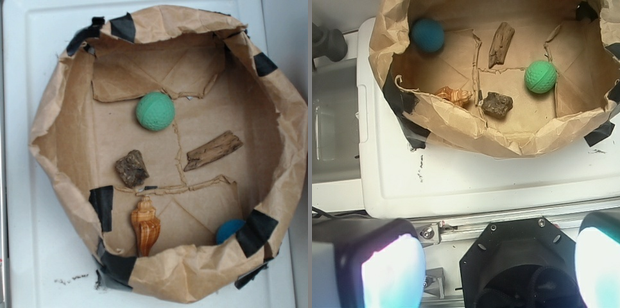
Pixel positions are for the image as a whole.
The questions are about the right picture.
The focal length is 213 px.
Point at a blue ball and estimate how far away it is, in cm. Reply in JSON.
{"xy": [427, 35], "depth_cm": 26.0}
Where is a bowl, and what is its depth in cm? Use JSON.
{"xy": [509, 144], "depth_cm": 15.1}
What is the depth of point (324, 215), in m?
0.28
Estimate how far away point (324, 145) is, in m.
0.29
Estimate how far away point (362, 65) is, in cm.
29.4
